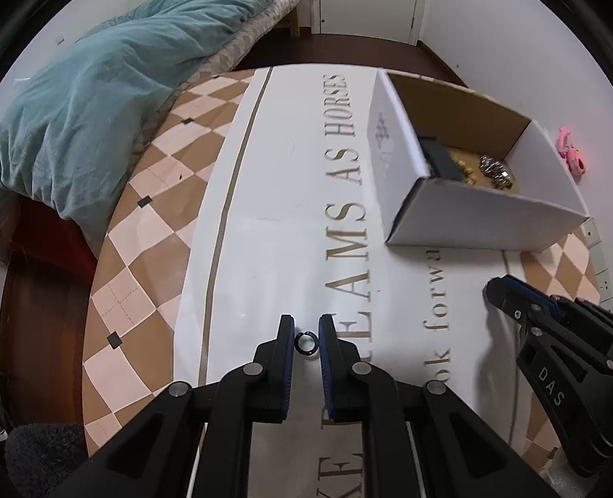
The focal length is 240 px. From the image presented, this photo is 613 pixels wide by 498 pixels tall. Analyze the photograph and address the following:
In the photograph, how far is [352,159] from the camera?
19.5 cm

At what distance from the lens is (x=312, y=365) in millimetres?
129

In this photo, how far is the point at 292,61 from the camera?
47.11 inches

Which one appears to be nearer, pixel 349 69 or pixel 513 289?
pixel 513 289

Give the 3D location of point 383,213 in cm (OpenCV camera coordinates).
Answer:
(5.4, -2.5, 16.3)

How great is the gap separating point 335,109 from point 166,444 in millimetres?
282

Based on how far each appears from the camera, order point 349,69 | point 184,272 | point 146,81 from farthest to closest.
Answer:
point 349,69 > point 146,81 > point 184,272

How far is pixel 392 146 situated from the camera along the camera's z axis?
130mm

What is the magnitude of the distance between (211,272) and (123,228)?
107mm

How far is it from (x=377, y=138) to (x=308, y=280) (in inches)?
4.63

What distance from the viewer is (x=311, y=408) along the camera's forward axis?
11.8cm

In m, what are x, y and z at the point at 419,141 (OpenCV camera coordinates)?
(0.073, -0.070, 0.134)

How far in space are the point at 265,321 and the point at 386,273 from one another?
0.271 ft

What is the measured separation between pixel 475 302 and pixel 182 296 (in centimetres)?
20.6

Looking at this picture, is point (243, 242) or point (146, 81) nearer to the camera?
point (243, 242)

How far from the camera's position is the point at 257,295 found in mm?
148

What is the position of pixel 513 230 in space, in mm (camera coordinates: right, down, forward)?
(148, -15, 127)

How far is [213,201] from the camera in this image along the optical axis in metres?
0.179

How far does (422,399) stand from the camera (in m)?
0.059

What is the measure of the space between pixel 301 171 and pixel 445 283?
0.139m

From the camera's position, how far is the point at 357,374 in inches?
2.77

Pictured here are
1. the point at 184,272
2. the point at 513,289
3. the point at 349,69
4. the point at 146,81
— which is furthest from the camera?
the point at 349,69

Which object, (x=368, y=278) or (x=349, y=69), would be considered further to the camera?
(x=349, y=69)
